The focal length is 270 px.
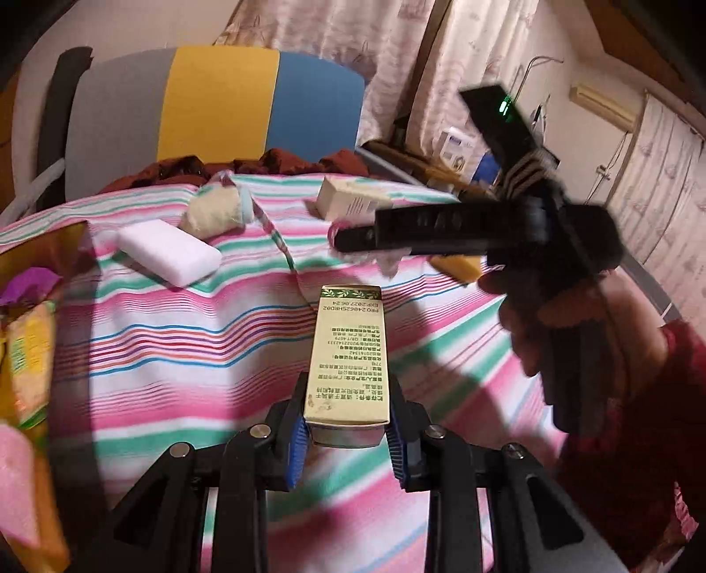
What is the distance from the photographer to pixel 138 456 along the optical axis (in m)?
0.09

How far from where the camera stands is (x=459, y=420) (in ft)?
0.56

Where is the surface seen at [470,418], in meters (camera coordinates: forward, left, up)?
(0.174, -0.091, -0.082)

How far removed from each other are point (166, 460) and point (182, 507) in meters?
0.02

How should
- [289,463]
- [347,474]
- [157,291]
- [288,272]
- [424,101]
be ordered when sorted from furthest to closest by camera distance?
[424,101]
[288,272]
[157,291]
[347,474]
[289,463]

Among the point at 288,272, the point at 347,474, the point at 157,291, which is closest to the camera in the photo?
the point at 347,474

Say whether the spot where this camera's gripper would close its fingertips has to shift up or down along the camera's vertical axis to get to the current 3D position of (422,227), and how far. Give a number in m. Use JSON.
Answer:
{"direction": "up", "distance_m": 0.072}

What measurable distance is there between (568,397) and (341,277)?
0.21 meters

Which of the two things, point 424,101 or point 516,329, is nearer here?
point 516,329

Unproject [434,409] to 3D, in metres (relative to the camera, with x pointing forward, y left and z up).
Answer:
(0.173, -0.061, -0.070)

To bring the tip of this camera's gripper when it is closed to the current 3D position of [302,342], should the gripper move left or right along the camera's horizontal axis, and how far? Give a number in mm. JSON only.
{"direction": "left", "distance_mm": 31}

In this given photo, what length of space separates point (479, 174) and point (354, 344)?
2.10 m

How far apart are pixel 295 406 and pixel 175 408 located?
0.08 metres

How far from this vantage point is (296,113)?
2.502ft

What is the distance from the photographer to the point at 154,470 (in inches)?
2.24

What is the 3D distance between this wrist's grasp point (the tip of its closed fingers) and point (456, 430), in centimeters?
9.7

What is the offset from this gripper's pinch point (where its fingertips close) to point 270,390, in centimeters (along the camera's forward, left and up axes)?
(2.2, 4.5, -1.4)

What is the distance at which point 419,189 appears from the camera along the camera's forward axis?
1.942ft

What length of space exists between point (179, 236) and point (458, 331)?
277 millimetres

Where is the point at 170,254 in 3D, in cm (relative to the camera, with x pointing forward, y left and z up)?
(17.8, 13.9, 4.2)

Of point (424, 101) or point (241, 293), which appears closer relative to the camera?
point (241, 293)

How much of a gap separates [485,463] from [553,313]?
88 millimetres

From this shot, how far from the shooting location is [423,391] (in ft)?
0.60

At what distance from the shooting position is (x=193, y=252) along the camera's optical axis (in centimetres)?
19.5

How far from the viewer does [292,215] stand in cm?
33.2

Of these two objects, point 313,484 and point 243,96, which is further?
point 243,96

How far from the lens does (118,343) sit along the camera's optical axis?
13.4 centimetres
